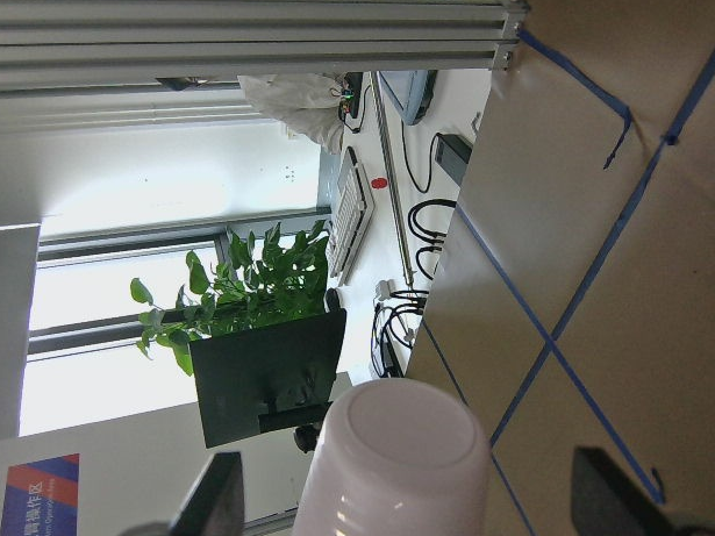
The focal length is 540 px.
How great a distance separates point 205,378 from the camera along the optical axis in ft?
3.652

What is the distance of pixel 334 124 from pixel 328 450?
1.598 metres

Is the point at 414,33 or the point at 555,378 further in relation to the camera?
the point at 555,378

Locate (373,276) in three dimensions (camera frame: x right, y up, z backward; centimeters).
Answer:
(4.1, -2.0, -135.0)

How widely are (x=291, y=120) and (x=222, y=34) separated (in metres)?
1.292

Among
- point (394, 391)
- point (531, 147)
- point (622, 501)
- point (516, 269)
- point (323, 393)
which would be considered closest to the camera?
point (622, 501)

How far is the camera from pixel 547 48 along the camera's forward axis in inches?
20.16

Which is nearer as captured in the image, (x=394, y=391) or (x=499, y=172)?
(x=394, y=391)

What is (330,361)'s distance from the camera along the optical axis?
1.227 m

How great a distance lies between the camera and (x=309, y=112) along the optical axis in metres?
1.680

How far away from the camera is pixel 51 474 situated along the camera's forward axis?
247.4 cm

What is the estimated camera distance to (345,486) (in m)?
0.168

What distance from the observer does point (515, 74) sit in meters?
0.565

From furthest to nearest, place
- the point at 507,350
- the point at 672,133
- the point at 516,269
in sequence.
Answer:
the point at 507,350 → the point at 516,269 → the point at 672,133

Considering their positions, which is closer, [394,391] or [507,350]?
[394,391]

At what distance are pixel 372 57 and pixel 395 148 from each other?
0.589 meters

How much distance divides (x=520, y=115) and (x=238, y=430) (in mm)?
1062

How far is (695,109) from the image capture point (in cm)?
38.0

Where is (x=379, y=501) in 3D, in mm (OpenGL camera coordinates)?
(7, -70, -162)

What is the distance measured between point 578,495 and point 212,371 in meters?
1.036

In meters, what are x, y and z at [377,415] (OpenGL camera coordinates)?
(0.007, -0.049, -0.179)

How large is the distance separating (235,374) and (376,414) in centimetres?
100.7

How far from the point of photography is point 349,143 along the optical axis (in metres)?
1.365
